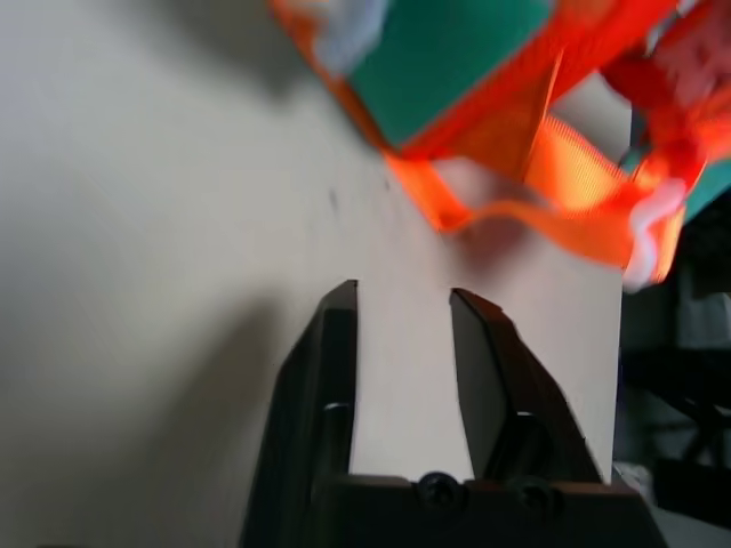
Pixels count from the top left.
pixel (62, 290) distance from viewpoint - 14.6 centimetres
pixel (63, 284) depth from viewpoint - 14.6 centimetres
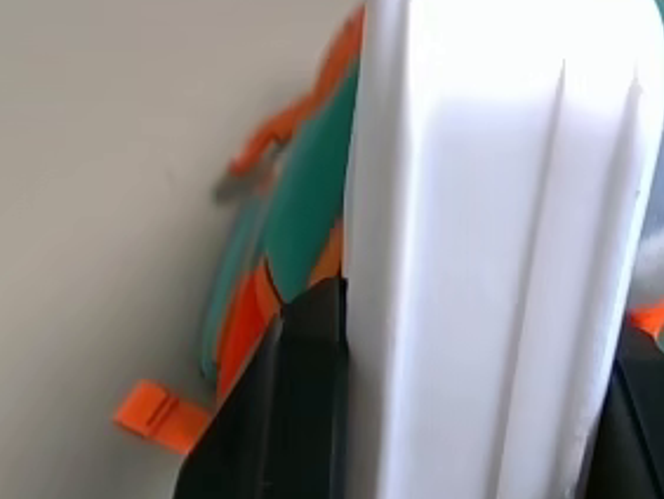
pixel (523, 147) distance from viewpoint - 8.8 centimetres
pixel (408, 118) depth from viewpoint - 8.7 centimetres
